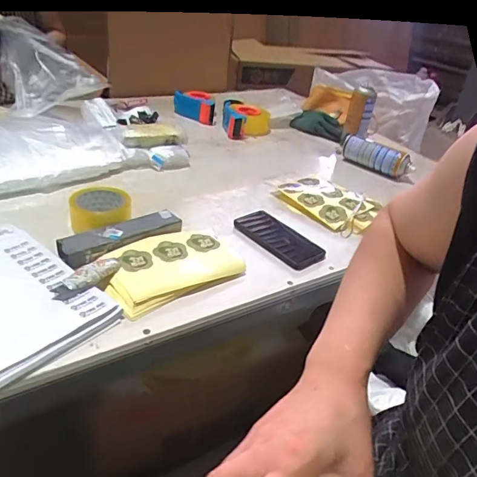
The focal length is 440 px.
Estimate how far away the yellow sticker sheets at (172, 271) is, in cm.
68.9
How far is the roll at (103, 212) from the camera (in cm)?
78.8
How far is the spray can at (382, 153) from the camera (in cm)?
114.4
